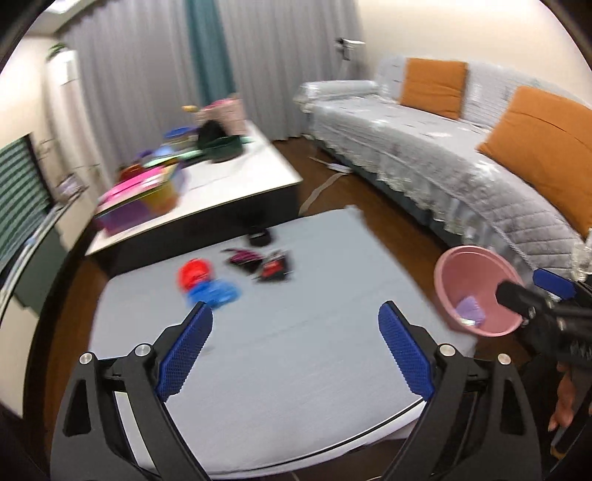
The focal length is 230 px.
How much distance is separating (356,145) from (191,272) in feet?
3.514

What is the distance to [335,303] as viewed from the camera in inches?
14.33

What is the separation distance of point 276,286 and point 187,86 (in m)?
2.129

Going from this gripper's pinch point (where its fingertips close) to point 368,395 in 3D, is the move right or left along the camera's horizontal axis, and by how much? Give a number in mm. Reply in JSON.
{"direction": "right", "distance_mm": 96}

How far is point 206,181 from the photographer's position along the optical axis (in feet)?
1.924

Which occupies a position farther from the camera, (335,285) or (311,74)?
(311,74)

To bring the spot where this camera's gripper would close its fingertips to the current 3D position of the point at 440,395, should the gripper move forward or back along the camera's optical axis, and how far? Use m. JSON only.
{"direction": "back", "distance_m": 0.085}

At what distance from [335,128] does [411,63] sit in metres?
0.782

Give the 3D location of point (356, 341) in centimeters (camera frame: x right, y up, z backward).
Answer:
(8.9, -14.8, -30.7)

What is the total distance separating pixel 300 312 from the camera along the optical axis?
1.182ft

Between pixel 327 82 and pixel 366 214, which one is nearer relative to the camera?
pixel 366 214

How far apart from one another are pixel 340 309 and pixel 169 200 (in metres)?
0.440

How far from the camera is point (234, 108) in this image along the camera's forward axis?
32.83 inches

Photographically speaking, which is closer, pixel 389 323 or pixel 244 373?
pixel 389 323

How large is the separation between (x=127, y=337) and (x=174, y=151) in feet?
2.569

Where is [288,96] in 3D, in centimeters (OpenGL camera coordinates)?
(-8.1, 144.3, -193.0)

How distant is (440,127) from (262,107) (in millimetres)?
1719

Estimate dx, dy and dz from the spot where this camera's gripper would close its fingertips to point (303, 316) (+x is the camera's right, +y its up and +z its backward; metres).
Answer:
(0.011, -0.087, -0.223)

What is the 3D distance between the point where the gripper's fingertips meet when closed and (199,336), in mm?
60

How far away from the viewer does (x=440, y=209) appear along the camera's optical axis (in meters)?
0.699

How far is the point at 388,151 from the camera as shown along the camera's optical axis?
890 mm

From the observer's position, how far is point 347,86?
1541 millimetres

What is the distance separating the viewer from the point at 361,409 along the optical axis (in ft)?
0.745

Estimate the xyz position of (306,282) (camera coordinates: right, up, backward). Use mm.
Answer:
(19, -73, -407)

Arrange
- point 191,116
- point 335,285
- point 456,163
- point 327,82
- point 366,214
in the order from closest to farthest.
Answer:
point 335,285 < point 456,163 < point 366,214 < point 327,82 < point 191,116

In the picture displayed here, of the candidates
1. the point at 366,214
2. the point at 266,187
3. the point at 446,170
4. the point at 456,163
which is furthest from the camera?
the point at 366,214

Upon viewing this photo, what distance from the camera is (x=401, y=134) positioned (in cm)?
76.8
